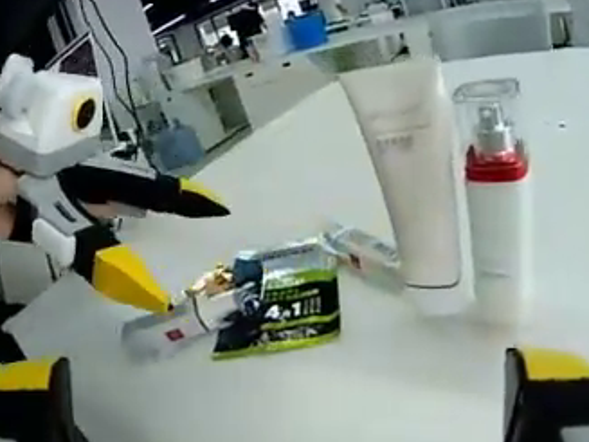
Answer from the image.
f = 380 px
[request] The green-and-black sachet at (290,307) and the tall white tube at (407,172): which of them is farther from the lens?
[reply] green-and-black sachet
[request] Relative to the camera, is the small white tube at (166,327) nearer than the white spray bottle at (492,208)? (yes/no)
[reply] No.
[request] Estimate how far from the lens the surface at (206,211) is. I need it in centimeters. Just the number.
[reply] 29.8
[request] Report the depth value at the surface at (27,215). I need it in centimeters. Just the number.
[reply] 22.4
